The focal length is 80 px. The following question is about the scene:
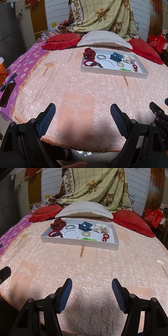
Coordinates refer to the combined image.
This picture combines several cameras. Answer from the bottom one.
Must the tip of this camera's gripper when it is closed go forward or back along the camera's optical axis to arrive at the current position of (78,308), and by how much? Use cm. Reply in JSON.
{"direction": "forward", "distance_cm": 2.3}

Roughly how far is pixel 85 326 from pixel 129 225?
23.67 inches

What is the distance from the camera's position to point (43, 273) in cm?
21.5

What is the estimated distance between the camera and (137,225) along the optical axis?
0.46 m

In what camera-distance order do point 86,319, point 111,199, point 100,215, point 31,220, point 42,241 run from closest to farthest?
point 86,319, point 42,241, point 100,215, point 31,220, point 111,199

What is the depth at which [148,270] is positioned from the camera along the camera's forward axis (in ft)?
0.73

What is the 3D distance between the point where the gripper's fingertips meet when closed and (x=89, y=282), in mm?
82

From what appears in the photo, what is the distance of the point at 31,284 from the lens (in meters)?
0.18

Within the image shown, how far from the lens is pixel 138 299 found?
2.18 inches

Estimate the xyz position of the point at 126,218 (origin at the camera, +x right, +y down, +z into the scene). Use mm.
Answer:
(312, -259, 502)

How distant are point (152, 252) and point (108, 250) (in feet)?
0.85

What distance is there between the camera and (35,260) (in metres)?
0.25

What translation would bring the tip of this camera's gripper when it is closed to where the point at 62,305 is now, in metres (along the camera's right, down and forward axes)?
(-0.035, 0.005, -0.057)

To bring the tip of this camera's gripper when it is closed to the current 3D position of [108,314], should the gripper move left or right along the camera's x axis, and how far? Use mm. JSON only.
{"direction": "right", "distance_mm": 41}

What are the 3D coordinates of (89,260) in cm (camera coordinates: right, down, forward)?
(1.8, 2.8, 25.9)

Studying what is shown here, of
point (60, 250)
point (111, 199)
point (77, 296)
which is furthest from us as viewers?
point (111, 199)

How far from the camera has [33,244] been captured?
1.061 ft

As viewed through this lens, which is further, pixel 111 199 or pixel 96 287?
pixel 111 199

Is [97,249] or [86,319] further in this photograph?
[97,249]

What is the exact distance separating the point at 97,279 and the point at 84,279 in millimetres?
36

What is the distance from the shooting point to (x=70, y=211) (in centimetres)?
53.4

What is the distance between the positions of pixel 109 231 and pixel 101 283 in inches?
12.36

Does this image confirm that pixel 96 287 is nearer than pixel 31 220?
Yes

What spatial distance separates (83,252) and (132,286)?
0.660ft

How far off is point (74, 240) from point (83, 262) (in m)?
0.10

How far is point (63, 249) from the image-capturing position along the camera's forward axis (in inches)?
11.82

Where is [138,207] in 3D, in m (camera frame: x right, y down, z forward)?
(0.882, -0.774, 0.946)
